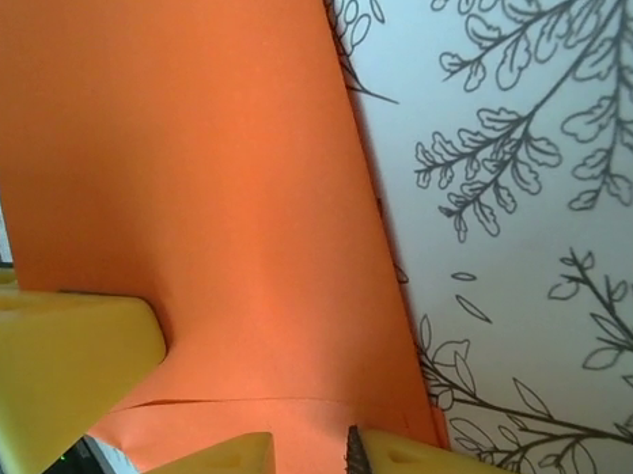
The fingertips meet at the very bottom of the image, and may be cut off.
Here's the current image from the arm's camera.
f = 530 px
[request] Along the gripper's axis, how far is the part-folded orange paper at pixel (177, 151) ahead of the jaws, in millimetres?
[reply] 33 mm
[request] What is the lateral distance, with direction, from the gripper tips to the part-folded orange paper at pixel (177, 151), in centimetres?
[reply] Left 2.7 cm
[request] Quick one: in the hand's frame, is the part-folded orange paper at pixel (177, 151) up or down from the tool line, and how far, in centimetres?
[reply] Up 4.6 cm
